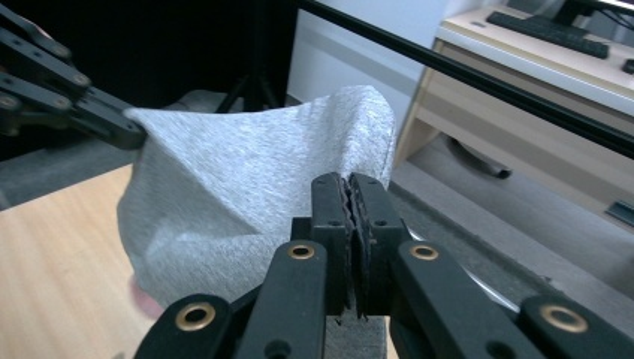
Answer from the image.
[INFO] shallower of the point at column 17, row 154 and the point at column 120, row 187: The point at column 120, row 187
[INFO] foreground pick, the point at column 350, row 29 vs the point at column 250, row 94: The point at column 350, row 29
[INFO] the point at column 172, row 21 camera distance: 1.43 m
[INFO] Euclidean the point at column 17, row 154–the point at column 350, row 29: 1.40 m
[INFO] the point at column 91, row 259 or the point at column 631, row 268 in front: The point at column 91, row 259
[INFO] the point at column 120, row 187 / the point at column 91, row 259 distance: 0.15 m
